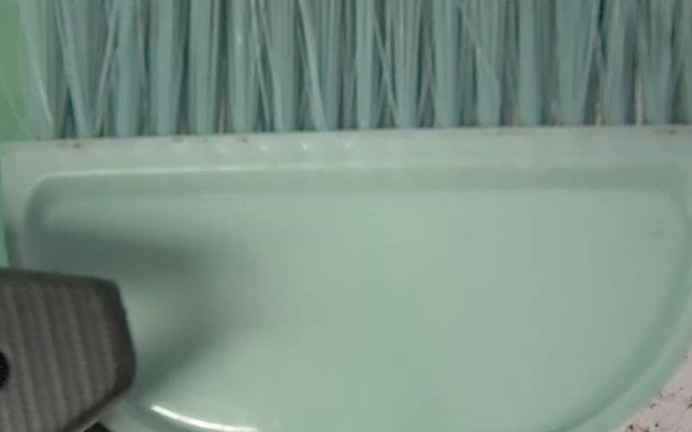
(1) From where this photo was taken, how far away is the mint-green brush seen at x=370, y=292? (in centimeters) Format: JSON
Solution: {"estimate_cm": 9.3}
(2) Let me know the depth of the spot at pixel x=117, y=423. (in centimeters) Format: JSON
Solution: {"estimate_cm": 9.5}
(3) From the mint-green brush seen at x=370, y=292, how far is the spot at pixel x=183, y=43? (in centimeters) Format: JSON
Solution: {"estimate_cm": 5.1}
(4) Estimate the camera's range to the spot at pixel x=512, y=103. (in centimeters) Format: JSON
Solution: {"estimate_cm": 9.7}
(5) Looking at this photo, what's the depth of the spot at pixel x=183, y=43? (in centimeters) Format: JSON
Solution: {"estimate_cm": 10.3}
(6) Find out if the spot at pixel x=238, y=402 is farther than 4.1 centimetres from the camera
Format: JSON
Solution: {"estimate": true}
